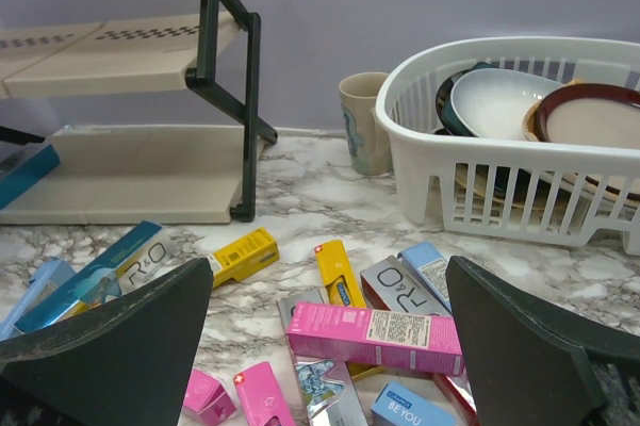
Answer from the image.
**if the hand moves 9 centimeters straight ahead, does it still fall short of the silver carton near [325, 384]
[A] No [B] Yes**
[A] No

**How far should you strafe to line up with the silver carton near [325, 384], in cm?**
Left: 1.0 centimeters.

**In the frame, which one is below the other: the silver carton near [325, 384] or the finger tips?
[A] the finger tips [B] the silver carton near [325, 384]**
[B] the silver carton near [325, 384]

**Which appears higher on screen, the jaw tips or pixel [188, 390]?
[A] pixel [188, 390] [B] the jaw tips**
[B] the jaw tips

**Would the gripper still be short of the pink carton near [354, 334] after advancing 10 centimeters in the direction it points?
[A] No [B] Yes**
[A] No

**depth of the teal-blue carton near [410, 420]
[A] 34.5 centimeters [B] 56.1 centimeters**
[A] 34.5 centimeters

